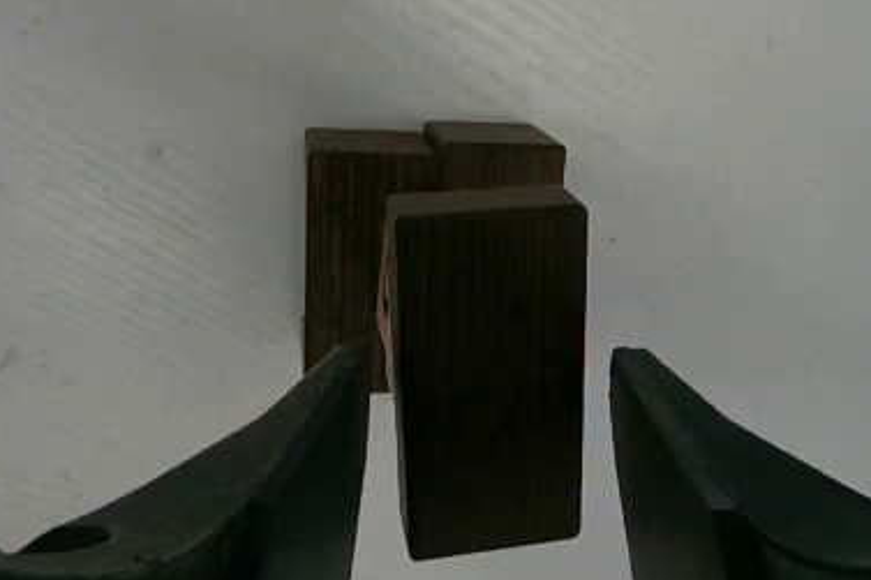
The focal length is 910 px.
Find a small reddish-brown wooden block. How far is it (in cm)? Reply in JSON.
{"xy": [481, 155], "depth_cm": 20.8}
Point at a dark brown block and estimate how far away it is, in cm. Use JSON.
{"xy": [486, 266], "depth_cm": 12.3}
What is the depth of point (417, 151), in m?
0.21
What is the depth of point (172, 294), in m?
0.23
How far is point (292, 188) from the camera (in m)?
0.23
